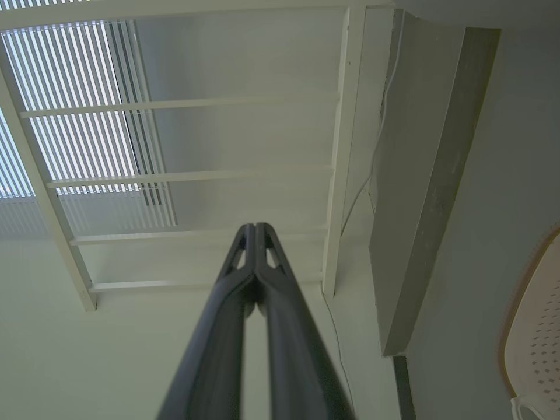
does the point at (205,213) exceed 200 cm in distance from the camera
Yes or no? No.
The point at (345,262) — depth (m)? Approximately 1.07 m.
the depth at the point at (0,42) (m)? Around 0.57 m.
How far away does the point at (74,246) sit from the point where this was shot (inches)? Around 33 in.
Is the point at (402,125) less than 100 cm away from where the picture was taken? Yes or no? Yes.
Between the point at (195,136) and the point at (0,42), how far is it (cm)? It's about 55 cm.
